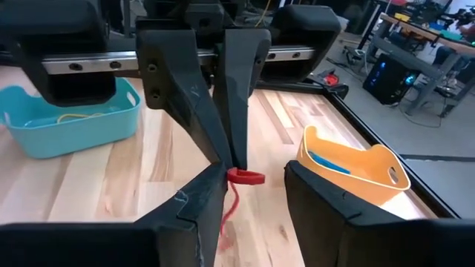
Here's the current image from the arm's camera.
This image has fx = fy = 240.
Is the yellow basket located at (368, 162) inside 30 centimeters of the manipulator's finger tips? Answer: No.
What's the depth of the blue basket located at (48, 138) in this frame? In centimetres, please. Answer: Approx. 28.2 centimeters.
What lateral correction lines the TCP up with the blue basket located at (48, 138)? In centimetres, please. Answer: Left 23.3 centimeters.
